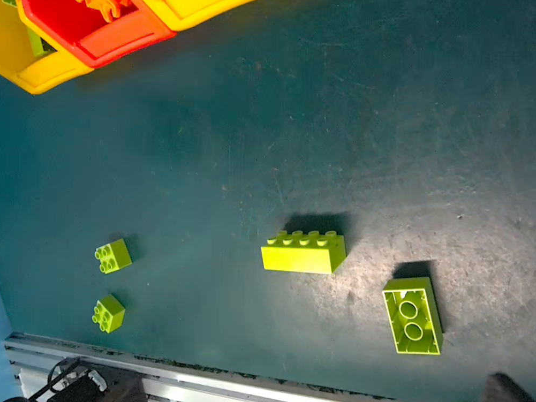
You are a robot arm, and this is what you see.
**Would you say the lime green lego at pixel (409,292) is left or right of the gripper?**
right

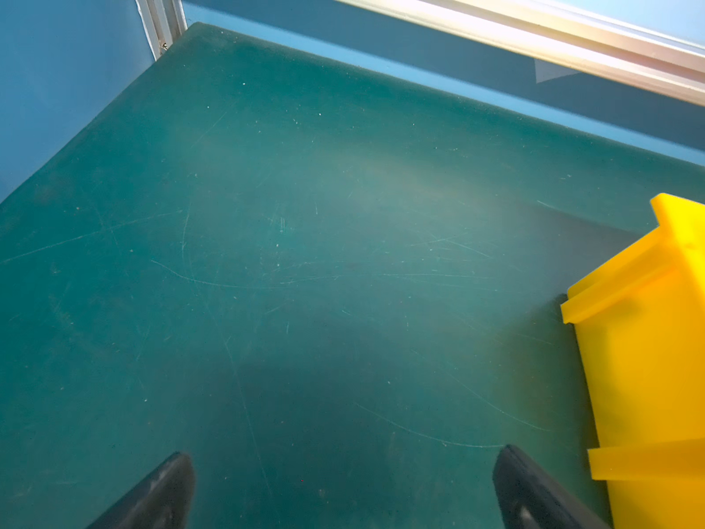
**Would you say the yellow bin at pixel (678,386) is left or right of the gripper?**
right

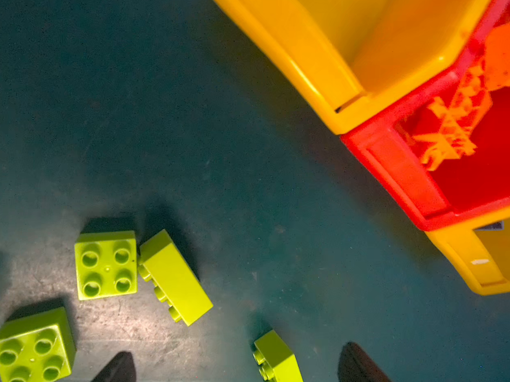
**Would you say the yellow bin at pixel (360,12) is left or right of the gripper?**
right

